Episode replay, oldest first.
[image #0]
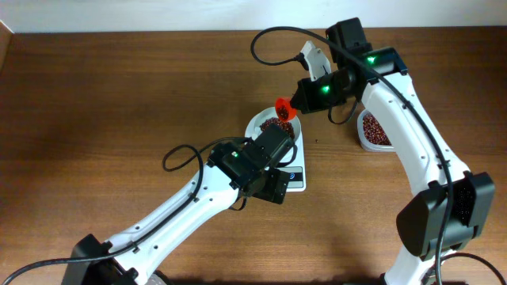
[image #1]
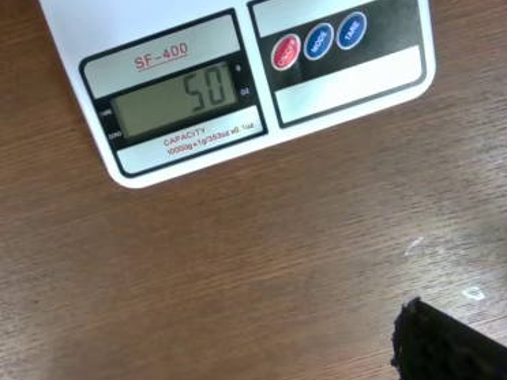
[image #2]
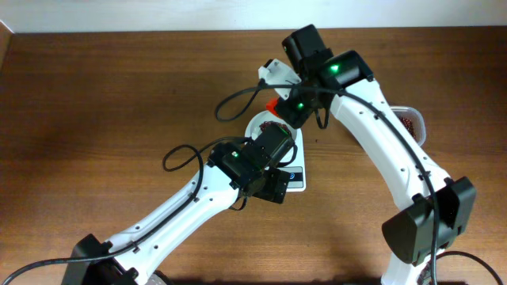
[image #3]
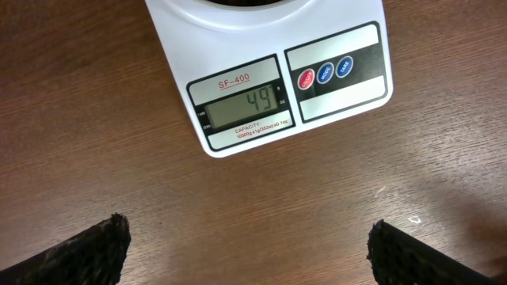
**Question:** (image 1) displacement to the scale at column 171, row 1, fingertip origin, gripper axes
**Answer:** left 10mm, up 53mm, forward 117mm

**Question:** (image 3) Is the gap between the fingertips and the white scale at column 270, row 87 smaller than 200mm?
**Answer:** yes

